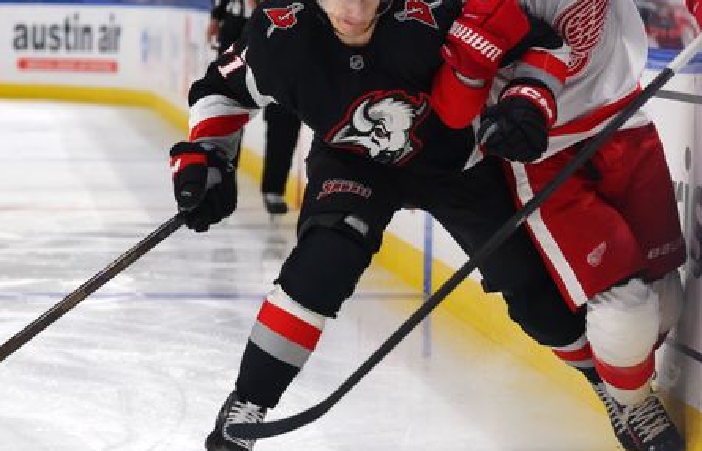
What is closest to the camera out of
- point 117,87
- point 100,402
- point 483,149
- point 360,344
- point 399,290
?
point 483,149

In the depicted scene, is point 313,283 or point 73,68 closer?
point 313,283

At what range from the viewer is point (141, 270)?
491 inches

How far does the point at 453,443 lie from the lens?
7.70 meters

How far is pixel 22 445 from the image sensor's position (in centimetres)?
760

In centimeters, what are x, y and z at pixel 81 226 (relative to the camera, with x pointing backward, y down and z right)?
(-1474, 0, -106)

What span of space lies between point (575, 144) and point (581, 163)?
0.60m

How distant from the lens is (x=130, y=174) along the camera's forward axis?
18696mm

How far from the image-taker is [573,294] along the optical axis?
282 inches

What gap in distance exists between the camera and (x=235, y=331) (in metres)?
10.3

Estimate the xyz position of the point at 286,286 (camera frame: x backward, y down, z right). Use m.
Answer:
(-6.84, 0.11, -0.12)

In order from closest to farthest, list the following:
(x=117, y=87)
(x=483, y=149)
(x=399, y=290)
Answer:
(x=483, y=149) < (x=399, y=290) < (x=117, y=87)

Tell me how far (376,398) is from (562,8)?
5.45 feet

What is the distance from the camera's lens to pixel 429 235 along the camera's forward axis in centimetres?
1156

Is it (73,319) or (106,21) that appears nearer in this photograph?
(73,319)

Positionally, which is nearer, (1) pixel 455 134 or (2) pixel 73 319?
(1) pixel 455 134

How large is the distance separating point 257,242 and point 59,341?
4.07 meters

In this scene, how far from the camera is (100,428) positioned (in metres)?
7.92

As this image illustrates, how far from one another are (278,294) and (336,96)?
0.38m

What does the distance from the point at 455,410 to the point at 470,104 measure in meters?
1.69

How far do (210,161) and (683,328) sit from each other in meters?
1.07

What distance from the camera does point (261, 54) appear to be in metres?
6.79

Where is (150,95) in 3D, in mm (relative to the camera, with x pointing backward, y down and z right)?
(-28106, -975, -1500)
